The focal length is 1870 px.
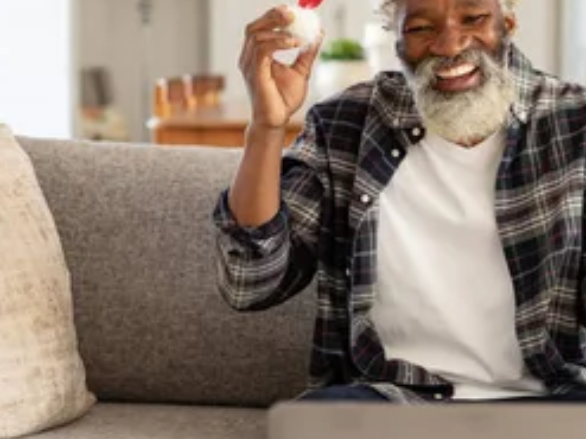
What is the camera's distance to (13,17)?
8450mm

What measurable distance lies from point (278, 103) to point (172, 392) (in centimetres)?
74

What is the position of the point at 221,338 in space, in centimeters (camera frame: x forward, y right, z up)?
(283, -11, -18)

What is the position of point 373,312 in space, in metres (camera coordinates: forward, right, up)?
(2.48, 0.11, -0.12)

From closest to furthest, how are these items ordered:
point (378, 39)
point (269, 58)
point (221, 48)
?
point (269, 58), point (378, 39), point (221, 48)

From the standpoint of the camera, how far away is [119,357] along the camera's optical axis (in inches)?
112

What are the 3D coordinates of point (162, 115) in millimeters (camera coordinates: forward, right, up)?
(6262, -430, 346)

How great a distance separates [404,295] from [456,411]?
3.43ft

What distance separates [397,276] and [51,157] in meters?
0.72

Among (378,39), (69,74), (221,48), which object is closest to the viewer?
(378,39)

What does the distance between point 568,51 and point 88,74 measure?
130 inches

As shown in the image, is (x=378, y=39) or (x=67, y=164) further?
(x=378, y=39)

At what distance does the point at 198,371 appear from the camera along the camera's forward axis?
2838mm

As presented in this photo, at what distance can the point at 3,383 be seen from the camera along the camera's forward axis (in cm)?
253

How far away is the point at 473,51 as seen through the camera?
2.48m

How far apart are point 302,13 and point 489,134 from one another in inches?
15.4

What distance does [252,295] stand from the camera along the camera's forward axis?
2.46m

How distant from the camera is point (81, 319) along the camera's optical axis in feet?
9.38

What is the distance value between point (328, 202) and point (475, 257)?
0.22 metres

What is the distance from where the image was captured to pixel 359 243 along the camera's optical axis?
2.46 m

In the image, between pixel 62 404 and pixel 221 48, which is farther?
pixel 221 48

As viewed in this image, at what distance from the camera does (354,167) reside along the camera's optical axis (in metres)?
2.55

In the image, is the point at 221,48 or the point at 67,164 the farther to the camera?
the point at 221,48
